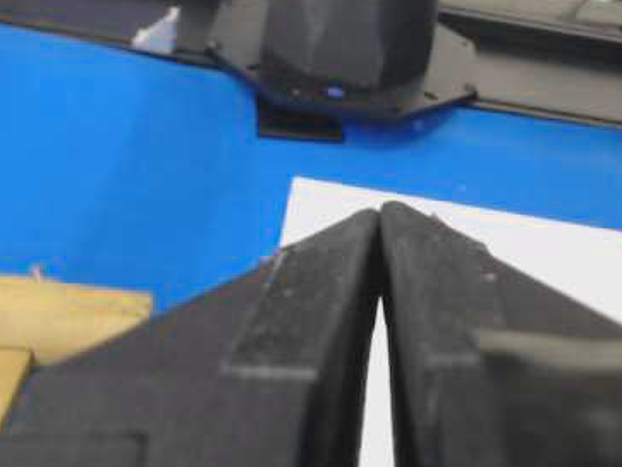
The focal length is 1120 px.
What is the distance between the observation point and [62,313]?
0.519 meters

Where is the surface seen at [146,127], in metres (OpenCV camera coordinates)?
(-0.106, -0.069, 0.732)

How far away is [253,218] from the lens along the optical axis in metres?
0.651

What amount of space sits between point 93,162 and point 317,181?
136 millimetres

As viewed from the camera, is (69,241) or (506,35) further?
(506,35)

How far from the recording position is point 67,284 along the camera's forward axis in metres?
0.544

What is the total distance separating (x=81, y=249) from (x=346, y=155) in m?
0.204

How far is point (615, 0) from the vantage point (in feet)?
3.634

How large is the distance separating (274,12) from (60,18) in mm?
184

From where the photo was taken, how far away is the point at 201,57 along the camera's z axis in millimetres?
829

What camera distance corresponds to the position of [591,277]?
64.0 centimetres

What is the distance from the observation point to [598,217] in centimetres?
71.0

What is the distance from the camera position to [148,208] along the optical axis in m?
0.645

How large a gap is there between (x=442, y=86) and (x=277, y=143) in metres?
0.142

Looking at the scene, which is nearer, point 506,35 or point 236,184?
point 236,184

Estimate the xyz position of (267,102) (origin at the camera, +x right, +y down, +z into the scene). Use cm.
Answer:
(-3.1, -9.2, 78.3)

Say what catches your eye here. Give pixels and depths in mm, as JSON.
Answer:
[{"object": "hammer", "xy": [4, 315], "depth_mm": 514}]
